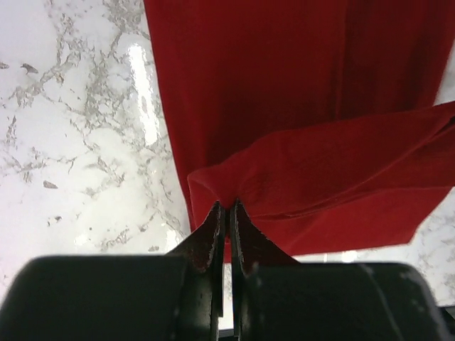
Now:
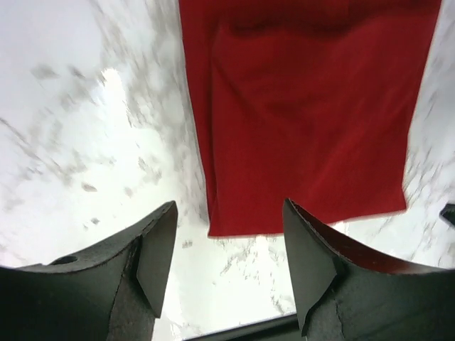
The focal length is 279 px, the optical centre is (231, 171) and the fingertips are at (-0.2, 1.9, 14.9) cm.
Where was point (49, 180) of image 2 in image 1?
[7, 174]
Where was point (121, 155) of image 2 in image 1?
[81, 154]
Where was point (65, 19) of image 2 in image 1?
out of view
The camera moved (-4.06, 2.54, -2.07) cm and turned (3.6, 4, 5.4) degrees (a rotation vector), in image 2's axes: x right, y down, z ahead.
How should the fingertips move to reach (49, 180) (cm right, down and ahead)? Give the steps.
In image 1: (7, 174)
Lens distortion: small
Without the rotation = (7, 174) rotated by (-3.6, -4, -5.4) degrees = (-26, 216)
Parallax in x = -26 - 49 = -75 px
Pixels from centre = -26 - 231 = -257 px
Depth = (focal length · move right - pixels from centre · move ahead) / parallax = (279 · (-4.06) - (-257) · (-2.07)) / (-75) = (-1132.74 - 531.99) / (-75) = -1664.73 / (-75) = 22.2 cm
Right of the camera ≈ -14.7 cm
Down from the camera ≈ 0.7 cm
From the fingertips = (right, down, depth) - fingertips = (-14.7, 0.7, 22.2) - (-0.2, 1.9, 14.9) = (-14.5, -1.2, 7.3) cm
Between the fingers? no
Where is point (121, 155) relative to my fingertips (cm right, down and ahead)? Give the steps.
In image 1: (81, 154)
Lens distortion: small
Without the rotation = (81, 154) rotated by (-3.6, -4, -5.4) degrees = (55, 187)
Parallax in x = 55 - 121 = -66 px
Pixels from centre = 55 - 231 = -176 px
Depth = (focal length · move right - pixels from centre · move ahead) / parallax = (279 · (-4.06) - (-176) · (-2.07)) / (-66) = (-1132.74 - 364.32) / (-66) = -1497.06 / (-66) = 22.7 cm
Right of the camera = (x - centre x) · depth / focal length = (121 - 231) · 22.7 / 279 = -8.9 cm
Down from the camera = (y - centre y) · depth / focal length = (155 - 171) · 22.7 / 279 = -1.3 cm
From the fingertips = (right, down, depth) - fingertips = (-8.9, -1.3, 22.7) - (-0.2, 1.9, 14.9) = (-8.7, -3.2, 7.8) cm
Between the fingers? no
